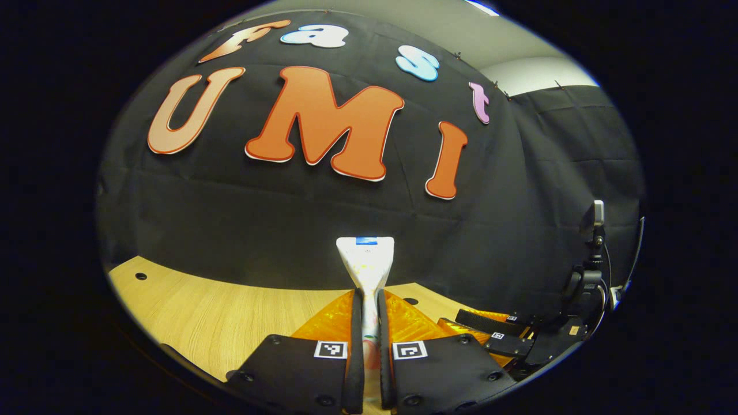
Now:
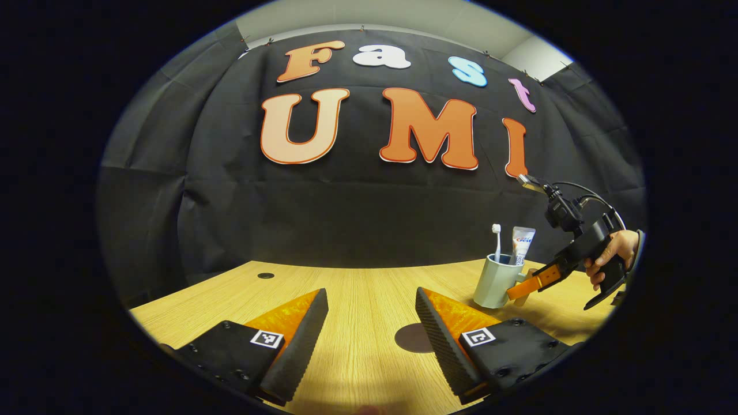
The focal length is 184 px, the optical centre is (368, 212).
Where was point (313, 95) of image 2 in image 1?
[211, 75]
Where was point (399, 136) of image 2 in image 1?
[276, 126]
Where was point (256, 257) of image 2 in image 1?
[142, 253]
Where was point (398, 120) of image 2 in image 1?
[283, 104]
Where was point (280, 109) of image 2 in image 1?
[178, 90]
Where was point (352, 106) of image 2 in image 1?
[239, 88]
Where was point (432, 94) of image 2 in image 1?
[350, 77]
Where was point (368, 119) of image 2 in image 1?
[252, 103]
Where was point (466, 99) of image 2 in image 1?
[396, 90]
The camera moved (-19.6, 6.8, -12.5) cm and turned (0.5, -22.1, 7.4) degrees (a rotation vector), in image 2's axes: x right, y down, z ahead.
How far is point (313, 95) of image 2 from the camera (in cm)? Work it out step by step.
Same point in image 1: (211, 75)
Lens distortion: too large to triangulate
Depth ≈ 50.4 cm
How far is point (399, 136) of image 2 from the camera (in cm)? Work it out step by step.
Same point in image 1: (276, 126)
Lens distortion: too large to triangulate
Depth ≈ 54.6 cm
